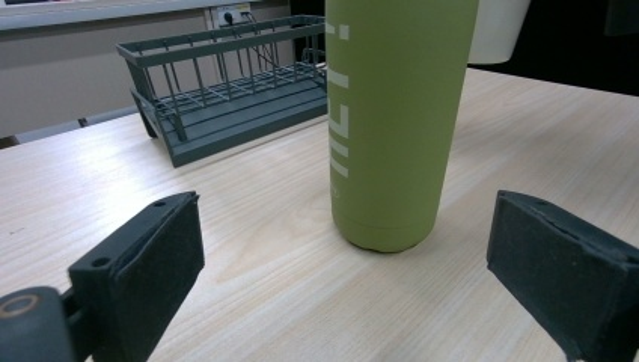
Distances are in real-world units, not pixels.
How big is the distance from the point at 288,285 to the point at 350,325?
0.043 metres

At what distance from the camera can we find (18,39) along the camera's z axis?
1.152 metres

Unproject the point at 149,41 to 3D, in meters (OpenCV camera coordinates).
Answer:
(-0.177, -0.146, 0.340)

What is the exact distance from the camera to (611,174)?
0.869 ft

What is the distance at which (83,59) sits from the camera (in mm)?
1290

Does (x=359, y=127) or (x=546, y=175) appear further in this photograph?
(x=546, y=175)

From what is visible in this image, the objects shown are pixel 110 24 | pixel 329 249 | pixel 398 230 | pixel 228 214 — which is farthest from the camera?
pixel 110 24

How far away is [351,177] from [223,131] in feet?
0.683

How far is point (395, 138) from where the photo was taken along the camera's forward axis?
158mm

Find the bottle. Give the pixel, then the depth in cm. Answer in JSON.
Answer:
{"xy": [391, 113], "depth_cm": 15.2}

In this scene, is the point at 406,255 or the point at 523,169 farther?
the point at 523,169

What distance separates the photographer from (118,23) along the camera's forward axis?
51.57 inches

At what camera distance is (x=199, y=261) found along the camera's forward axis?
3.80 inches

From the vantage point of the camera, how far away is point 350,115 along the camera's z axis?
16.0 centimetres

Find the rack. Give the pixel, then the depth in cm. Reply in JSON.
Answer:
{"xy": [226, 106], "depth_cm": 37.5}

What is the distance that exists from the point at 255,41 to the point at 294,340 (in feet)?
0.902

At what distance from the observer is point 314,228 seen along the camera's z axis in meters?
0.229

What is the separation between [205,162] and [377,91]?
22.3 centimetres

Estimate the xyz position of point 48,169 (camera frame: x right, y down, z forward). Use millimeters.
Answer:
(-274, -12, 328)
